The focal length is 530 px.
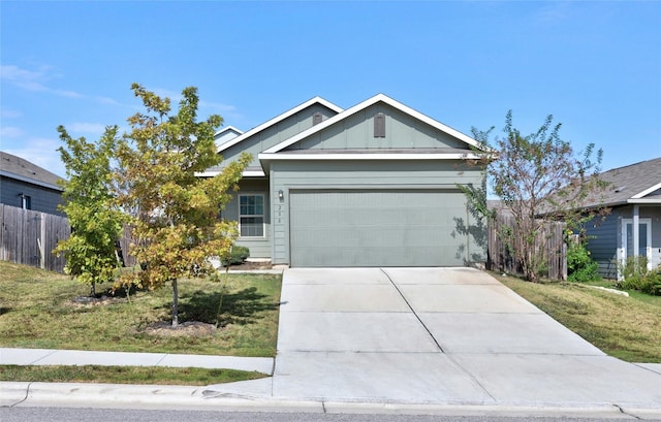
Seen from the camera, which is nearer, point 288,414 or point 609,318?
point 288,414

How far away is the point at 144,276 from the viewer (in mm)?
9008

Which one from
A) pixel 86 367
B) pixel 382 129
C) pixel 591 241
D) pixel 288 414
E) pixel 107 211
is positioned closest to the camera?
pixel 288 414

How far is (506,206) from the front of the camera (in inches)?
592

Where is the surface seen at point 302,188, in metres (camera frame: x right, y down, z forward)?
(-0.85, -0.68, 15.65)

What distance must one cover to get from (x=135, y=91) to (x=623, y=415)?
8.60m

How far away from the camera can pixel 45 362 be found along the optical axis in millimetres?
7090

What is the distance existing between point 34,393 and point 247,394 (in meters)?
2.41

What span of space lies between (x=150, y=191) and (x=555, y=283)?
11229 mm

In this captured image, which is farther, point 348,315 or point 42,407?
point 348,315

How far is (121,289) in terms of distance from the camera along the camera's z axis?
1223cm

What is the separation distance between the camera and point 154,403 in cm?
588

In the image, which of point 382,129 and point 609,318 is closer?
point 609,318

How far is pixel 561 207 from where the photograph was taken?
14.4 metres

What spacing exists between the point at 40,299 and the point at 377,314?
7096mm

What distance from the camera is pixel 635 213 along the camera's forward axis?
57.2 feet

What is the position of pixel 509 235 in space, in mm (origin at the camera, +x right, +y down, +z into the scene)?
(5101, 706, 14945)

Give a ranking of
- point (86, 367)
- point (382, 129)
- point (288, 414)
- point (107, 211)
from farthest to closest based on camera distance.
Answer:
point (382, 129), point (107, 211), point (86, 367), point (288, 414)

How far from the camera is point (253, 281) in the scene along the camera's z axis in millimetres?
13547

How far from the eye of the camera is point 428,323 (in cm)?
1017

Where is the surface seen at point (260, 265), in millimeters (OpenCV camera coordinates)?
(-2195, 1724, 16531)

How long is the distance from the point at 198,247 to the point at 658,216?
16058 millimetres

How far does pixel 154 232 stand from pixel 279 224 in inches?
263
